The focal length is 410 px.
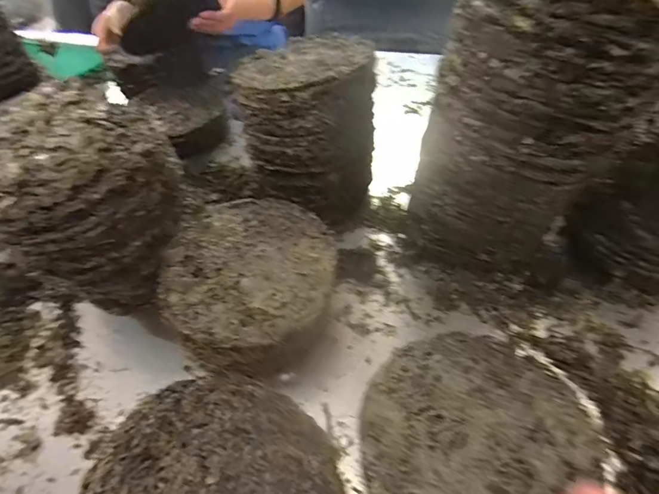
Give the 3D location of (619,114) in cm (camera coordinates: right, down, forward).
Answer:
(25.1, -11.4, 35.1)

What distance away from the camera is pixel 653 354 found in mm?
510

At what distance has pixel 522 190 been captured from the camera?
1.446 feet

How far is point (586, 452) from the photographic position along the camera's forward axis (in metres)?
0.344

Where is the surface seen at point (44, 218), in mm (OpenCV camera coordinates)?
(-269, -27, 383)

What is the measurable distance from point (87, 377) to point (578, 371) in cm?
63.4

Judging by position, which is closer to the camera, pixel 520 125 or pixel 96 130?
pixel 520 125

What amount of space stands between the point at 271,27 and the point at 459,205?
0.935 m

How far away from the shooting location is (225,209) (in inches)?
21.18

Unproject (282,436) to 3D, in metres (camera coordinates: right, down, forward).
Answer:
(-0.041, 0.166, 0.356)

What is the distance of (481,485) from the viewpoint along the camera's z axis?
0.340 m

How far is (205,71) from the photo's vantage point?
1.028m

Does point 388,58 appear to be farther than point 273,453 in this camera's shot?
Yes

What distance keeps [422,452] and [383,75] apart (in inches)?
34.20

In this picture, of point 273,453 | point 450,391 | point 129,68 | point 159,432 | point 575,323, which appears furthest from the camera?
point 129,68

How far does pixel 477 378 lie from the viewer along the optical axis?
0.391 meters

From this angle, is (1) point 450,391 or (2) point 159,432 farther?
(1) point 450,391

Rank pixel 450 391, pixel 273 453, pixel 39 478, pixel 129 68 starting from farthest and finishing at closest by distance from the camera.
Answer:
pixel 129 68
pixel 39 478
pixel 450 391
pixel 273 453

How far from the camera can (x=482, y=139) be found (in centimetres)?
40.7

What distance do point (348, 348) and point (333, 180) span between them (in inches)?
9.64

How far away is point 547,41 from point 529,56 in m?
0.015

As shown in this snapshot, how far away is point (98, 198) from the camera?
0.395 metres

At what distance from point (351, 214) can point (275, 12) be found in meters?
0.654
